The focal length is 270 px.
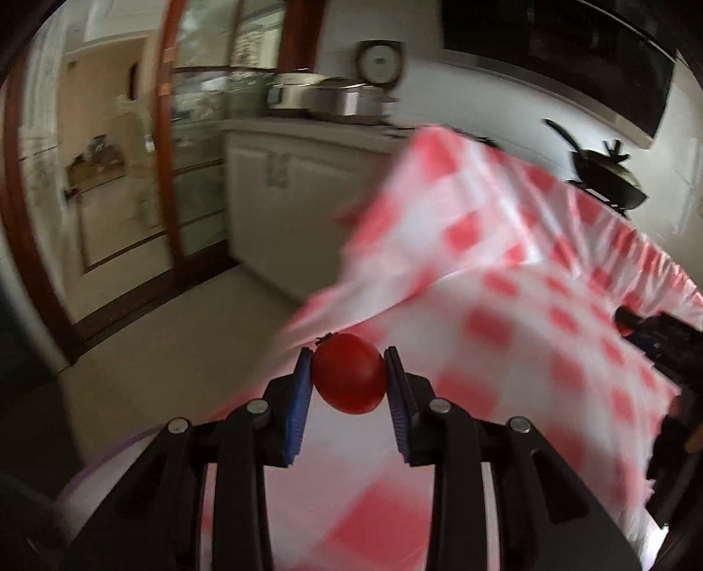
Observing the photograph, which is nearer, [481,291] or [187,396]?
[481,291]

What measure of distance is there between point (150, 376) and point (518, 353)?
1153 mm

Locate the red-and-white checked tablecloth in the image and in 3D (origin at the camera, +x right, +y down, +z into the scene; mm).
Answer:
(527, 316), at (223, 35, 287)

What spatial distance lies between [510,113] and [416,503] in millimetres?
1187

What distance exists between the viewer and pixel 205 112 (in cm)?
93.8

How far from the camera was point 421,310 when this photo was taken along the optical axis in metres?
0.267

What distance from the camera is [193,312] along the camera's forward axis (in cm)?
112.3

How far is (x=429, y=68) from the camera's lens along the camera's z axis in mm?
824

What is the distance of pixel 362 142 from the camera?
61.3 cm

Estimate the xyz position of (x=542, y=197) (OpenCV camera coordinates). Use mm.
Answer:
(371, -176, 406)

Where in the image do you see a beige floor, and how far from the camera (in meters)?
(185, 334), 1.010 meters

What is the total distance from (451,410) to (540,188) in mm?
523

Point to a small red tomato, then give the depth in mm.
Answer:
(349, 374), 104 mm

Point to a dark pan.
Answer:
(606, 171)

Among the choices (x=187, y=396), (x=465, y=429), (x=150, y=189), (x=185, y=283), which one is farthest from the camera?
(x=150, y=189)

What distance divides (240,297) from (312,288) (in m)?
0.441

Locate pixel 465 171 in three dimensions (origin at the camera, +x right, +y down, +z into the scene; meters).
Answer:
(0.135, -0.138, 0.276)

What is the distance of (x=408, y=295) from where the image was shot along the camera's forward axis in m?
0.270

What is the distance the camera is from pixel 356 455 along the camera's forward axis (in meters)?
0.146

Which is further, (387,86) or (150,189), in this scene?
(150,189)

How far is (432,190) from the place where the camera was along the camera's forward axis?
0.857 feet

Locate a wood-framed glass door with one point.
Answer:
(167,132)

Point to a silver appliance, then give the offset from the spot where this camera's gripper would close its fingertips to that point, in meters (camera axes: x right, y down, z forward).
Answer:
[334,99], offset (-0.060, -0.741, 0.699)
